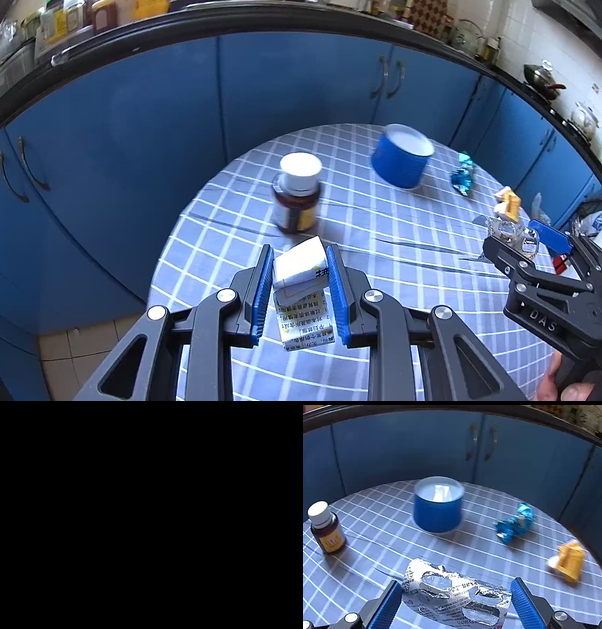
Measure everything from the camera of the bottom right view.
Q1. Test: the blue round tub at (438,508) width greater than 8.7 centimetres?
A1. No.

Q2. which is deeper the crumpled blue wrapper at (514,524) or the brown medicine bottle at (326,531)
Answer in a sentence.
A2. It's the crumpled blue wrapper.

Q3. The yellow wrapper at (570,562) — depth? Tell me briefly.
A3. About 21.7 centimetres.

